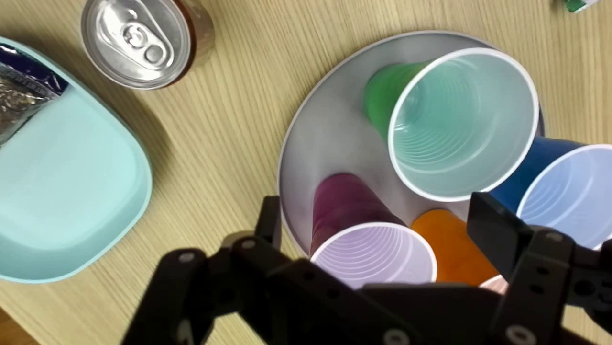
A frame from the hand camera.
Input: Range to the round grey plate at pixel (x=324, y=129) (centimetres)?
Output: Approximately 32.4 cm.
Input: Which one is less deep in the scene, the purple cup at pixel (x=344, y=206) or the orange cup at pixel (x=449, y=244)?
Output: The purple cup.
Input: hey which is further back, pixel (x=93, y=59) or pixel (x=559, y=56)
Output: Pixel (x=559, y=56).
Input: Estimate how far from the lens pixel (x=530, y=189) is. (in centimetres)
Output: Approximately 23.0 cm.
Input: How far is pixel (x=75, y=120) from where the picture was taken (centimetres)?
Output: Approximately 29.2 cm.
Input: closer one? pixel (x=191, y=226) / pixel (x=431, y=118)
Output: Pixel (x=431, y=118).
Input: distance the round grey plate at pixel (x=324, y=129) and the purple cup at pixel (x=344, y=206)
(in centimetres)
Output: Approximately 9.0 cm.
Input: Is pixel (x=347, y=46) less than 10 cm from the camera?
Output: No.
